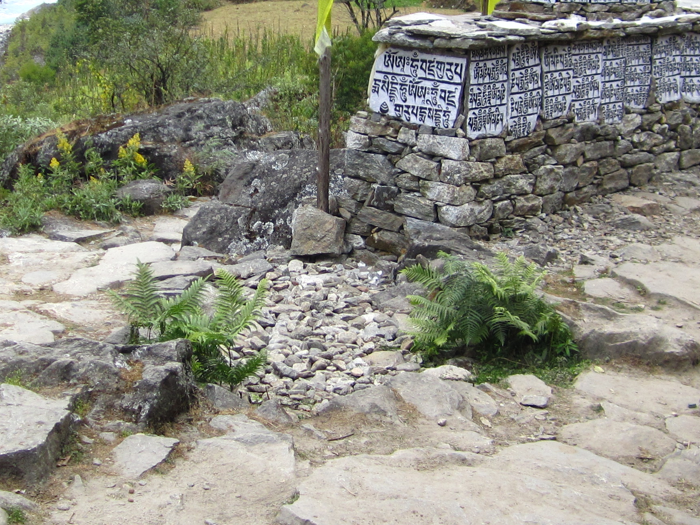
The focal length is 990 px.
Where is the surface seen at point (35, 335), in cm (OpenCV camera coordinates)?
(-172, 39, 536)

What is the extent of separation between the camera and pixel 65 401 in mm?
4236

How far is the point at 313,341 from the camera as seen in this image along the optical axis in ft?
18.0

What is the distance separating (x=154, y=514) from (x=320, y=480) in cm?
64

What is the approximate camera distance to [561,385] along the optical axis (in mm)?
4961

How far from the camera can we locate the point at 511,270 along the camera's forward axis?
17.4 ft

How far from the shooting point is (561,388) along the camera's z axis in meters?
4.93

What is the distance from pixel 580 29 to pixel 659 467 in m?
3.82

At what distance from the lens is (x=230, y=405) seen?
15.4ft

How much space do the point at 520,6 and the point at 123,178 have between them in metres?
3.85

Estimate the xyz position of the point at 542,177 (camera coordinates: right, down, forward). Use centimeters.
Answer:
(133, -61, 700)

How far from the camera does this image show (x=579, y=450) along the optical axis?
4.29 meters

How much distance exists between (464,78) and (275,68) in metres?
7.69

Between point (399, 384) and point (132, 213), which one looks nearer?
point (399, 384)

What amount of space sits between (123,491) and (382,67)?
12.1ft

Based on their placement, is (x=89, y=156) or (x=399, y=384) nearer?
(x=399, y=384)

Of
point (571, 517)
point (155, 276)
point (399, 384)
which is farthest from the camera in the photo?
point (155, 276)

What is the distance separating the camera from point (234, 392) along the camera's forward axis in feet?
15.8

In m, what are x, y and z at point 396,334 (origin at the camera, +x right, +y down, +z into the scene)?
(0.25, 0.39, 5.56)

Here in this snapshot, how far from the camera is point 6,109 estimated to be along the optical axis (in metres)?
11.8

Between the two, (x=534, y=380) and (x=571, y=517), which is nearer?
(x=571, y=517)

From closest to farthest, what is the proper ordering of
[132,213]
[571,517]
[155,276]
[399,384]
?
1. [571,517]
2. [399,384]
3. [155,276]
4. [132,213]

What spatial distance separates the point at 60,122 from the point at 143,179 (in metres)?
2.26
